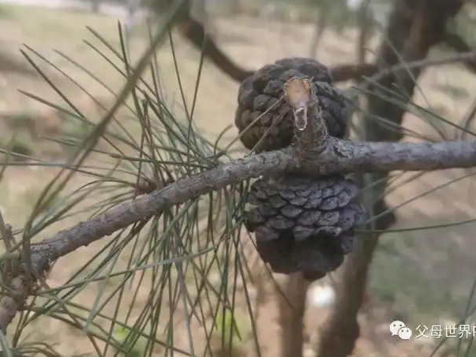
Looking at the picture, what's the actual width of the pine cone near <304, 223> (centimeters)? 5.1
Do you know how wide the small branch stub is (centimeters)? 1.1
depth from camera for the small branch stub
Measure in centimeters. 31.0
